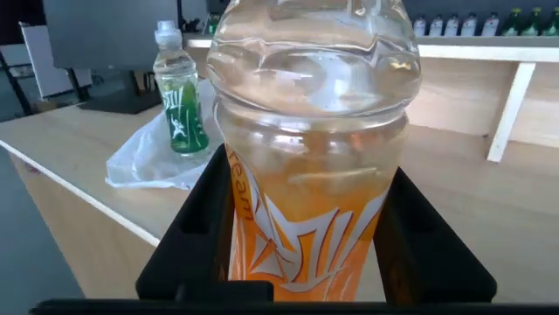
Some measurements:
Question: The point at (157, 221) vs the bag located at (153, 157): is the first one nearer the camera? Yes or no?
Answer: yes

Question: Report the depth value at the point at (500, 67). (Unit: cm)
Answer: 52.2 centimetres

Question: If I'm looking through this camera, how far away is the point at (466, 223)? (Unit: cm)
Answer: 36.1 centimetres

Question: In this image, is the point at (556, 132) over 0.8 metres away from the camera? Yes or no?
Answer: no

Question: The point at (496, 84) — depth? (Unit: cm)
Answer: 53.6 centimetres

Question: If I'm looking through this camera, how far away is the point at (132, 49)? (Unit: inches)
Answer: 35.4 inches

